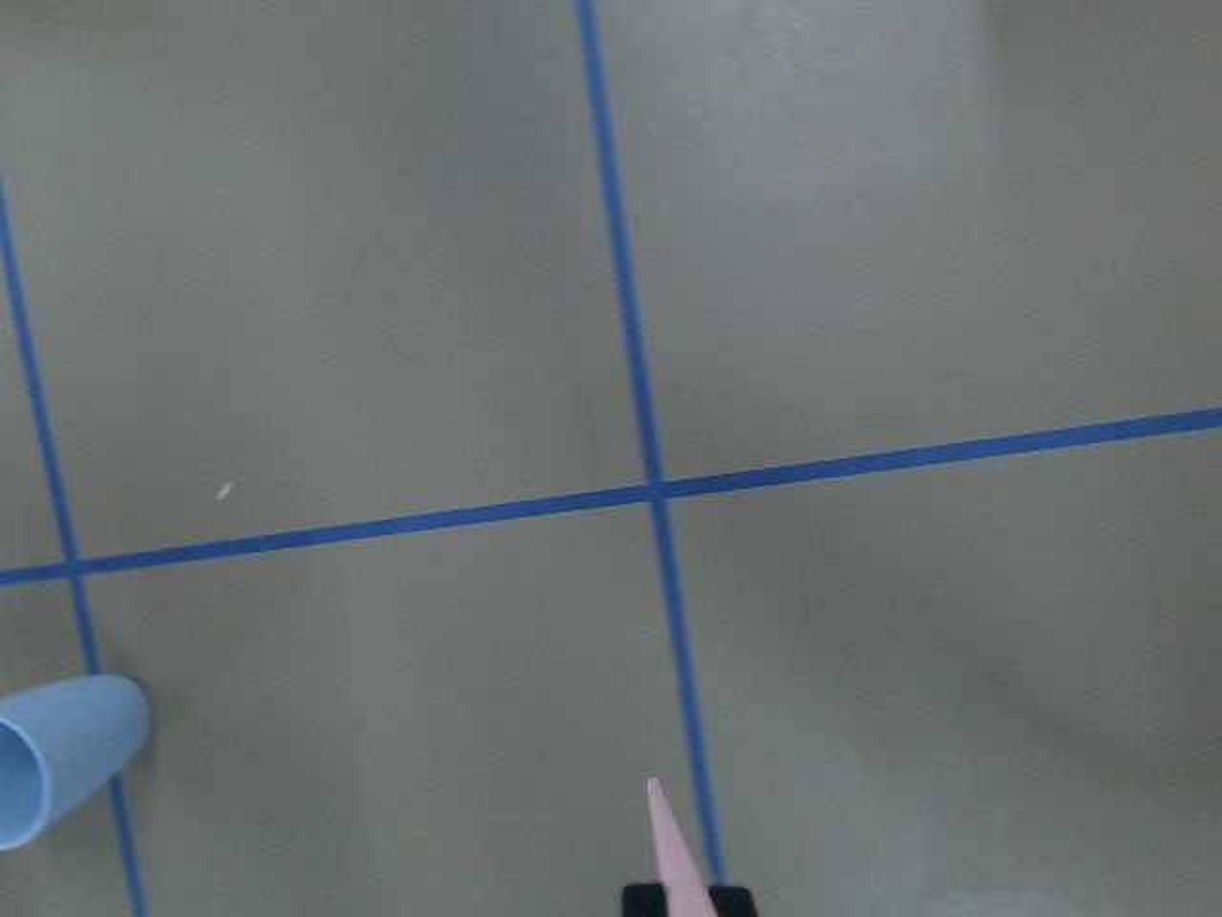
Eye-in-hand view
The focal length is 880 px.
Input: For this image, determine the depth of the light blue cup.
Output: Measured from the camera, the light blue cup is 0.495 meters away.
